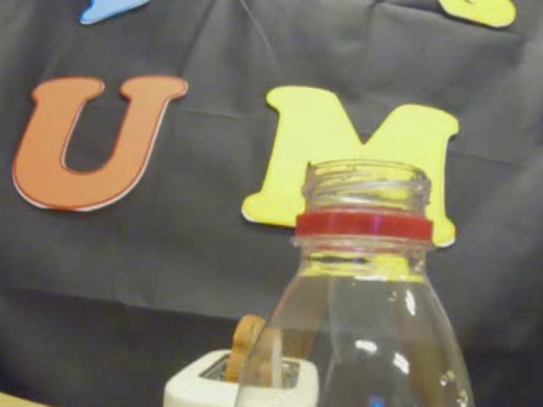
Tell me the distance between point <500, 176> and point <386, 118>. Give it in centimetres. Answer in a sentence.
In the real scene, point <500, 176> and point <386, 118> are separated by 22.3 cm, point to point.
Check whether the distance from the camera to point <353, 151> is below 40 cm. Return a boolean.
False
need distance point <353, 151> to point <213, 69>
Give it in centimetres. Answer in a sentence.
Going straight from point <353, 151> to point <213, 69> covers 31.1 cm.
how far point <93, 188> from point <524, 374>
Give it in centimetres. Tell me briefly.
Straight-line distance, point <93, 188> to point <524, 374>: 78.7 cm.
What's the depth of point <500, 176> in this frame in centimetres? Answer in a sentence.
Judging by eye, point <500, 176> is 71.7 cm from the camera.
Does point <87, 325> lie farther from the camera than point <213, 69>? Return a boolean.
False
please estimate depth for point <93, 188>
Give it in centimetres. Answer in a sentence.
The camera's distance to point <93, 188> comes out to 73.0 cm.
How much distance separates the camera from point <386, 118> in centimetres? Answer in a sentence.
Looking through the camera, point <386, 118> is about 76.2 cm away.
